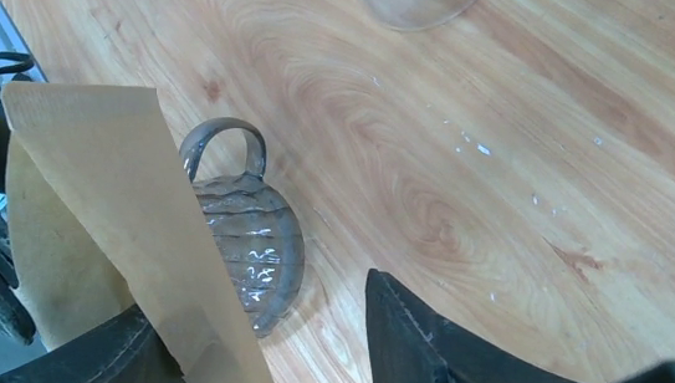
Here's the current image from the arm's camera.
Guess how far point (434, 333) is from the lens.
10 cm

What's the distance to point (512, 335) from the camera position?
28 cm

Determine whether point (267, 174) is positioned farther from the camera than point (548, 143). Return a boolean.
true

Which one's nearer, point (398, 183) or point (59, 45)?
point (398, 183)

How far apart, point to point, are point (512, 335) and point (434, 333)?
20 cm

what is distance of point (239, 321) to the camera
12 cm

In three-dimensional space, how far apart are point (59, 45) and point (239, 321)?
46 cm

